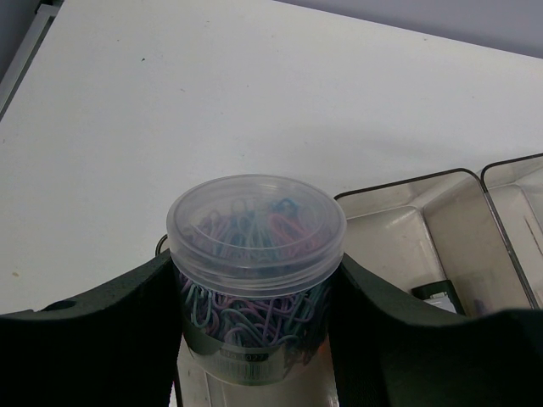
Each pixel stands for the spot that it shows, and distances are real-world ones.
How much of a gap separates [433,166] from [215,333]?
0.631 feet

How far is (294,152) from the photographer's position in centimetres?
22.5

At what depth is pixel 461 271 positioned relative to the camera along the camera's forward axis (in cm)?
20.4

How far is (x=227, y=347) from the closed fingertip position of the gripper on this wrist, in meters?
0.059

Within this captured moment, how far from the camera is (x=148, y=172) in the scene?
216 millimetres

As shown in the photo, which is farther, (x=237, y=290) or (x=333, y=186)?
(x=333, y=186)

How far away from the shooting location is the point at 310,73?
243 mm

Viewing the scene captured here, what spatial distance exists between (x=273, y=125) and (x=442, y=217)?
127 mm

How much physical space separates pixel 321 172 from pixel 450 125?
10.1 cm

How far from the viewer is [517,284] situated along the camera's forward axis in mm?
203

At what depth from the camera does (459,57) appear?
25.3cm

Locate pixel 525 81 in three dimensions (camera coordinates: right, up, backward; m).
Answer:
(0.193, 0.094, -0.249)

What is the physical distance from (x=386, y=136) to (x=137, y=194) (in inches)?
6.78

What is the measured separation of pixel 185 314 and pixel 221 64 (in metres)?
0.206

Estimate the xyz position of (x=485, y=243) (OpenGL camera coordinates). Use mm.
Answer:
(137, -24, -209)

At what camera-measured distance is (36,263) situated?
0.647 ft

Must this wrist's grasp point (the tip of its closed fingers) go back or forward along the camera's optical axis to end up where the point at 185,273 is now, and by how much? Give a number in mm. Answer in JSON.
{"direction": "back", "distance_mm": 51}

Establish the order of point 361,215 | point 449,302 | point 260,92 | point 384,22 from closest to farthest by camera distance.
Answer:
point 449,302
point 361,215
point 260,92
point 384,22

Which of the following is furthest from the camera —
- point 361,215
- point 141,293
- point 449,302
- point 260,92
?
point 260,92

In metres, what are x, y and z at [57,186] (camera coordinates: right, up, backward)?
(-0.137, 0.012, -0.211)

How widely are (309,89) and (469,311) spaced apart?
0.178 m

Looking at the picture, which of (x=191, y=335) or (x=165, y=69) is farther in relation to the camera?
(x=165, y=69)

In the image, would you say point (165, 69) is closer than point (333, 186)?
No

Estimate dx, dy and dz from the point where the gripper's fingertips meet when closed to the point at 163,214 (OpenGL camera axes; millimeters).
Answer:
(-61, 12, -59)

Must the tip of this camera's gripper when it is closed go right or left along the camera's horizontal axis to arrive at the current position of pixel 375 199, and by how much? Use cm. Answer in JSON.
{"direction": "right", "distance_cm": 7.4}

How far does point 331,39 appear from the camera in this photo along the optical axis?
0.253m

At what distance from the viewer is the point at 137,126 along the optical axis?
0.225 metres
